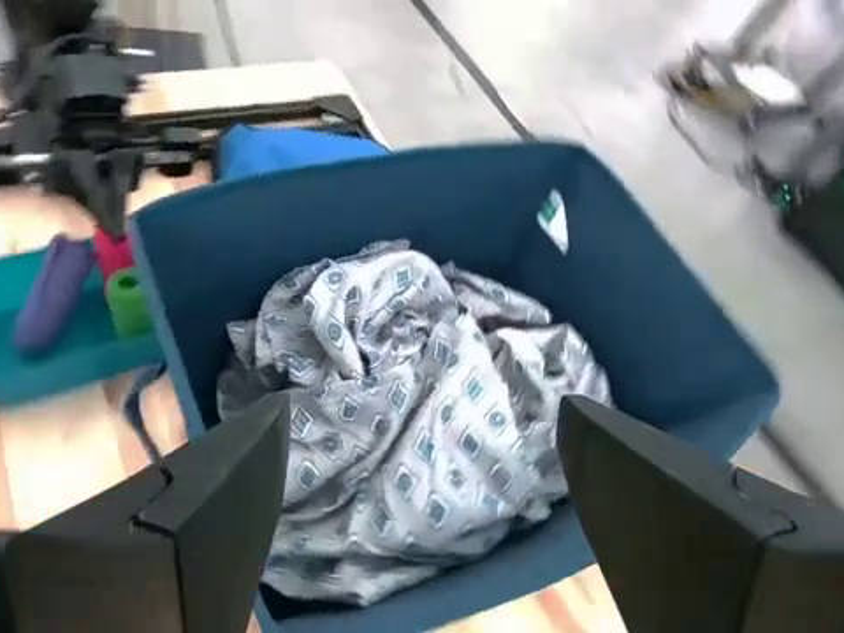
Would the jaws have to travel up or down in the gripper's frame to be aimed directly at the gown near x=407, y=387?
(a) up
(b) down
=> (b)
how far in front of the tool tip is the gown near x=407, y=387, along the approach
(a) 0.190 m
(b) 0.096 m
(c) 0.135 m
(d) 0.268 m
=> (d)
